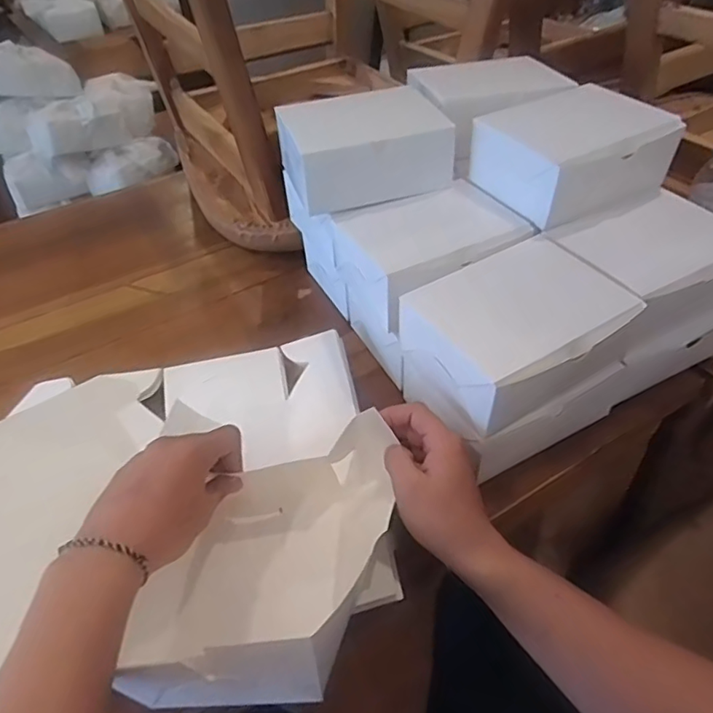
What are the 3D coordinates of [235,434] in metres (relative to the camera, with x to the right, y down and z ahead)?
(-0.093, 0.060, 0.444)

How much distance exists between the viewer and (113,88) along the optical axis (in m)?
1.347

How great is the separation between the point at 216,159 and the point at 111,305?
28.2 centimetres

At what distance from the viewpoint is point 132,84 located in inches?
53.55

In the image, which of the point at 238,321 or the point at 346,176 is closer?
the point at 346,176

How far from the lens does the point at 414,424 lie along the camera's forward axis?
0.451m

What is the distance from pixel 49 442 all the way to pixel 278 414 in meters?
0.202

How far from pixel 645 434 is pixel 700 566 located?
0.811 ft

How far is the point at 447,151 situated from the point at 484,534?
15.02 inches

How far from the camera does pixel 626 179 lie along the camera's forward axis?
52.9cm

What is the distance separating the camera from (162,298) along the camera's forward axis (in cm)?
72.6

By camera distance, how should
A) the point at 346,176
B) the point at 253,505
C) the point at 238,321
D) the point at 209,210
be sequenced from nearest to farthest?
the point at 253,505, the point at 346,176, the point at 238,321, the point at 209,210

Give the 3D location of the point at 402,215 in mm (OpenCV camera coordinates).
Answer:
(49, -151, 600)

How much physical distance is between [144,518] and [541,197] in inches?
16.90

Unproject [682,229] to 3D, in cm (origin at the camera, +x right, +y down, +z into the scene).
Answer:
(31.2, -12.1, 52.8)

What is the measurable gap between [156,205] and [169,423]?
1.716 feet

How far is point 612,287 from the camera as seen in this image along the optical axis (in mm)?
473

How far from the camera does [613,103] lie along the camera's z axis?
0.584 meters

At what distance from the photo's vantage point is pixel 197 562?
1.534ft

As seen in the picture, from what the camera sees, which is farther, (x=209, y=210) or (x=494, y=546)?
(x=209, y=210)

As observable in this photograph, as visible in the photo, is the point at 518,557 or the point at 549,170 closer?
the point at 518,557

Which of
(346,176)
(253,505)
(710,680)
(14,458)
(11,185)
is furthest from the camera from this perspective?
(11,185)

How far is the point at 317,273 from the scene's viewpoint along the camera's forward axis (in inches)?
28.27
